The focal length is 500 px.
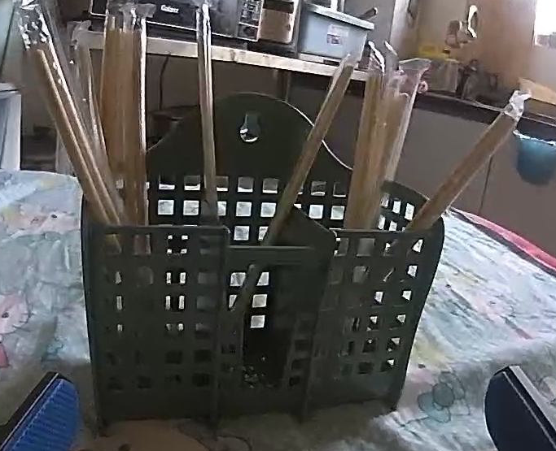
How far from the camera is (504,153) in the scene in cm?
145.7

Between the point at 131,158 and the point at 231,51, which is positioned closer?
the point at 131,158

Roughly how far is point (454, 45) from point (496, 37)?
12.67 inches

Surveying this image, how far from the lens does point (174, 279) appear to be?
0.711 ft

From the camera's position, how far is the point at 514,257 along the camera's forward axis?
588mm

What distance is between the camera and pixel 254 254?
223mm

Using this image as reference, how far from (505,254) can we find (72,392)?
1.941 ft

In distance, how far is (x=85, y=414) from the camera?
23.0 centimetres

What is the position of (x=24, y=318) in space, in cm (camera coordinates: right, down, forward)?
(-17.1, 6.2, 30.5)

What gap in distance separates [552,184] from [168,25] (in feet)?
3.901

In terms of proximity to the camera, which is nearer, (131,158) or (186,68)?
(131,158)

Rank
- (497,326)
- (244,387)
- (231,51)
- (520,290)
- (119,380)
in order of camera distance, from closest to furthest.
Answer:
(119,380) < (244,387) < (497,326) < (520,290) < (231,51)

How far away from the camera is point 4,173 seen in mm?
591

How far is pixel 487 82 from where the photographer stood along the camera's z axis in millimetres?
1871

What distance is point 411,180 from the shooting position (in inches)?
65.43

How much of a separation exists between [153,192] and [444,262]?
366mm

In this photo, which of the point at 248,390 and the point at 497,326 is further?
the point at 497,326

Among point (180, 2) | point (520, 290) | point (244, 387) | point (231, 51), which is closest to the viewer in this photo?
point (244, 387)

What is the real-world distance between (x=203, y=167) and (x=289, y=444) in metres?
0.155

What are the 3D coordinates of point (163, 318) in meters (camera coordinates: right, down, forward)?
(-0.052, 0.042, 0.221)

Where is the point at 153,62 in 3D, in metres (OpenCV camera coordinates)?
(-0.344, -0.454, 1.316)

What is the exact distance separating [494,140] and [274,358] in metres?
0.152

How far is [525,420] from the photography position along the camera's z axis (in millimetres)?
88
